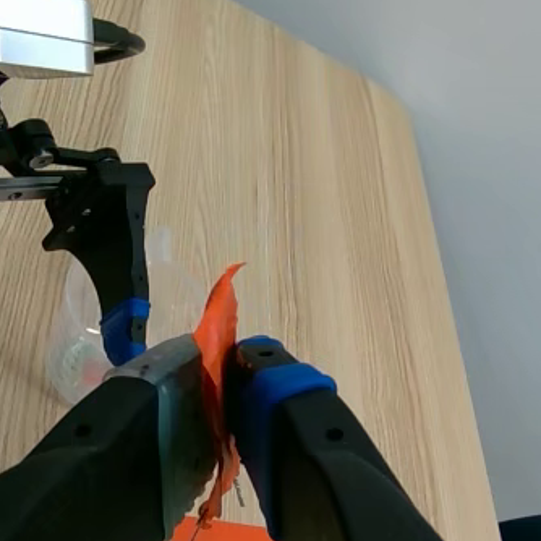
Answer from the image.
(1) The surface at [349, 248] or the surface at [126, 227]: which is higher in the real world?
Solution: surface at [126, 227]
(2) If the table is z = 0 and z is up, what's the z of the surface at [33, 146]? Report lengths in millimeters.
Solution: 203
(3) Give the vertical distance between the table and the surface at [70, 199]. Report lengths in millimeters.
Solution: 174
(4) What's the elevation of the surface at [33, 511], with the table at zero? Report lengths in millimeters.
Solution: 323
